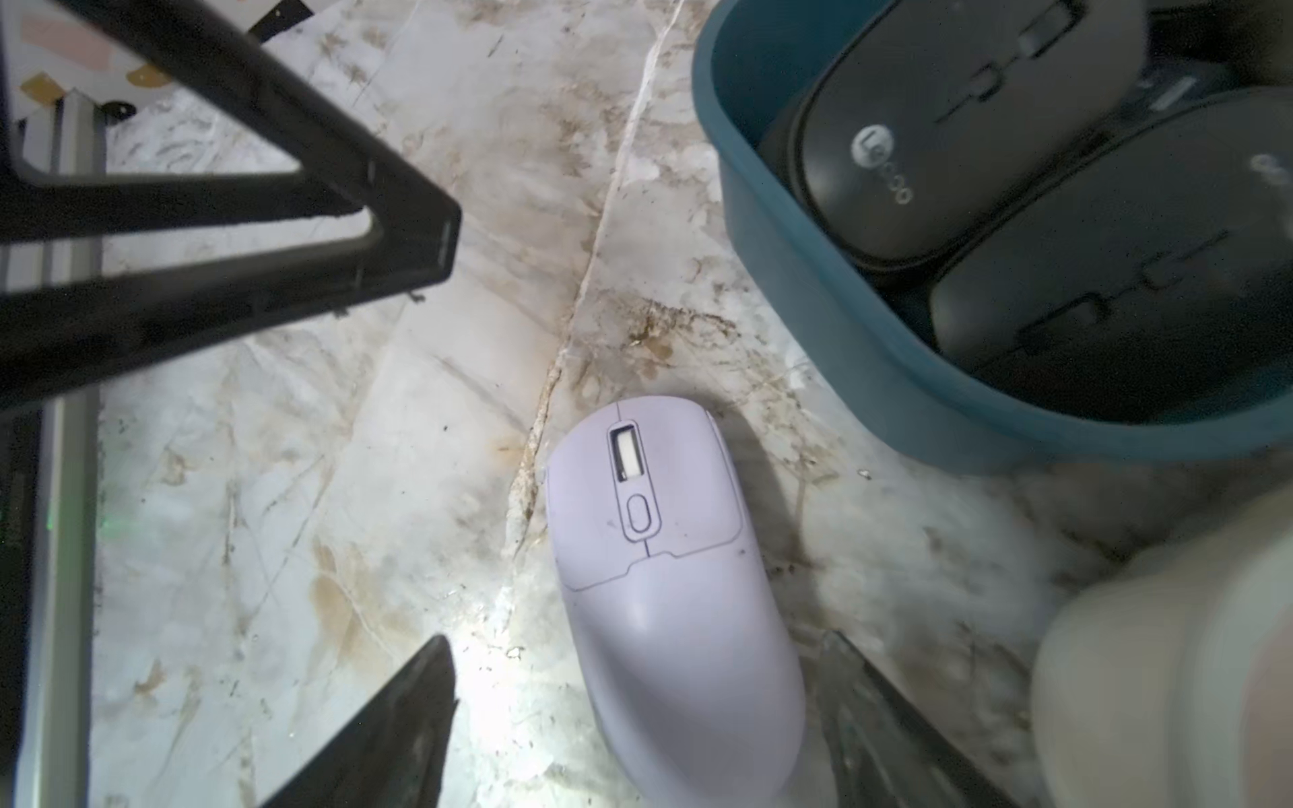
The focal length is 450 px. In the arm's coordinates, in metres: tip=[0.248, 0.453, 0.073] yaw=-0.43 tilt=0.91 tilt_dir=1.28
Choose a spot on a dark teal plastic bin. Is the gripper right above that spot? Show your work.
Dark teal plastic bin: pixel (770, 43)
Spot straight below the gripper: (649, 656)
Offset right in the image ~ 0.047 m
Offset up in the image ~ 0.172 m
Image right, in the arm's axes = (cos(yaw), sin(yaw)) = (cos(-0.43), sin(-0.43)) = (0.909, -0.417)
Image up, in the arm's axes = (-sin(yaw), cos(yaw)) = (0.417, 0.909)
Move = offset right * image right + offset up * image up = 0.047 * (0.909, -0.417) + 0.172 * (0.417, 0.909) = (0.114, 0.137) m
New position = tip + move = (0.248, 0.453) + (0.114, 0.137) = (0.362, 0.590) m
Length of the move = sqrt(0.114**2 + 0.137**2) = 0.178 m
Lined up (within 0.02 m)? 0.178 >= 0.02, so no
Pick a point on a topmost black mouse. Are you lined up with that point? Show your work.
Topmost black mouse: pixel (963, 91)
Spot straight below the gripper: (649, 656)
Offset right in the image ~ 0.082 m
Offset up in the image ~ 0.114 m
Image right, in the arm's axes = (cos(yaw), sin(yaw)) = (cos(-0.43), sin(-0.43)) = (0.909, -0.417)
Image up, in the arm's axes = (-sin(yaw), cos(yaw)) = (0.417, 0.909)
Move = offset right * image right + offset up * image up = 0.082 * (0.909, -0.417) + 0.114 * (0.417, 0.909) = (0.122, 0.069) m
New position = tip + move = (0.248, 0.453) + (0.122, 0.069) = (0.370, 0.522) m
Length of the move = sqrt(0.122**2 + 0.069**2) = 0.140 m
Lined up (within 0.02 m)? 0.140 >= 0.02, so no
